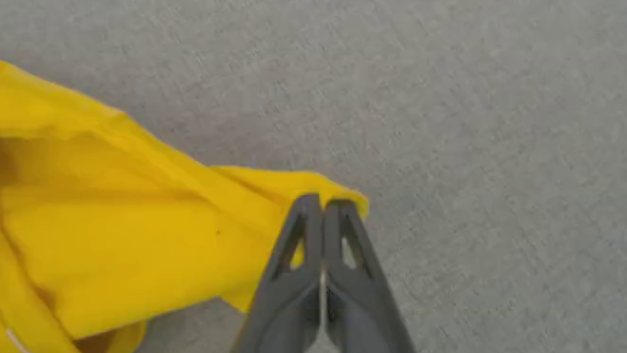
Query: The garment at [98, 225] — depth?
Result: Estimated at 6.7 inches.
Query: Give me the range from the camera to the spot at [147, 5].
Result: The depth is 10.5 inches.
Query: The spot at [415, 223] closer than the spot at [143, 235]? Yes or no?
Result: no
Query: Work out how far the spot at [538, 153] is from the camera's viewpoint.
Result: Roughly 7.8 inches.
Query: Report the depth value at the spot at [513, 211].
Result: Close to 7.5 inches.
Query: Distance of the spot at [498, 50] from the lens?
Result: Somewhere near 8.8 inches.
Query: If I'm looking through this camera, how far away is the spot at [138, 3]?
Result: Around 10.6 inches.
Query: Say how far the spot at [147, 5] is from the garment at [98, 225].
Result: Close to 6.0 inches.
